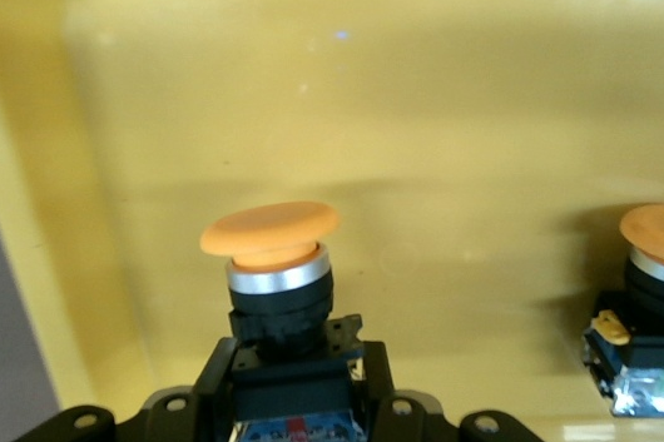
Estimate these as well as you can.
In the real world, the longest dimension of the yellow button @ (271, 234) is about 0.036 meters.
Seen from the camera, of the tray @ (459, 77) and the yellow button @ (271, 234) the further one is the tray.
